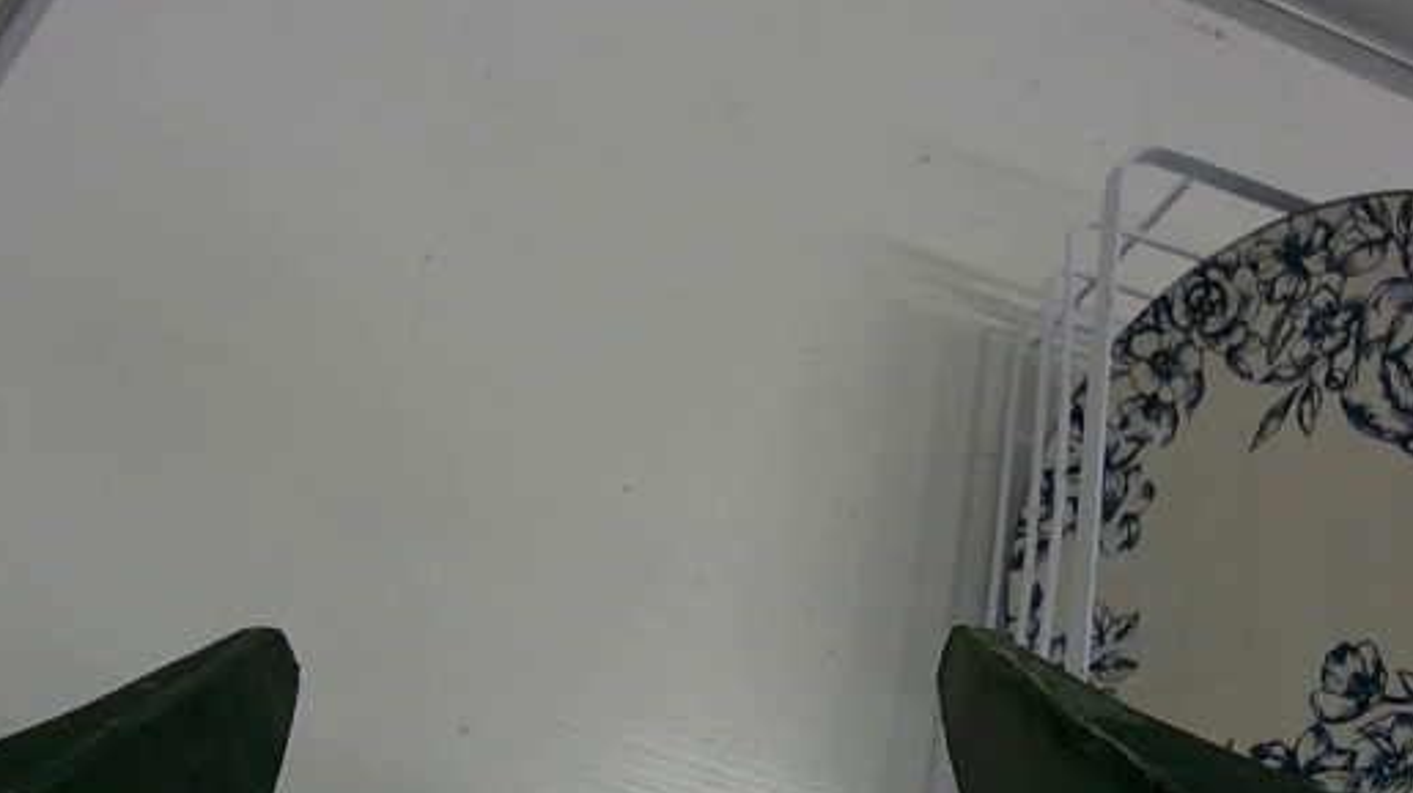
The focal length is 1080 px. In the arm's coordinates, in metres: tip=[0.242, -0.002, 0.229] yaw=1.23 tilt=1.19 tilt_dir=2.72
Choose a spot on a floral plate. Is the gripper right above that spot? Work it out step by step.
Floral plate: pixel (1312, 574)
Spot straight below the gripper: (503, 778)
Offset right in the picture ≈ 0.228 m
Offset up in the picture ≈ 0.051 m
Picture right, in the arm's axes = (cos(yaw), sin(yaw)) = (cos(1.23), sin(1.23)) = (0.334, 0.942)
Picture up, in the arm's axes = (-sin(yaw), cos(yaw)) = (-0.942, 0.334)
Move = offset right · picture right + offset up · picture up = 0.228 · (0.334, 0.942) + 0.051 · (-0.942, 0.334) = (0.028, 0.232) m
Goal = tip + move = (0.242, -0.002) + (0.028, 0.232) = (0.270, 0.230) m
Distance to move = √(0.028² + 0.232²) = 0.234 m
Lined up (within 0.02 m)? 0.234 ≥ 0.02, so no
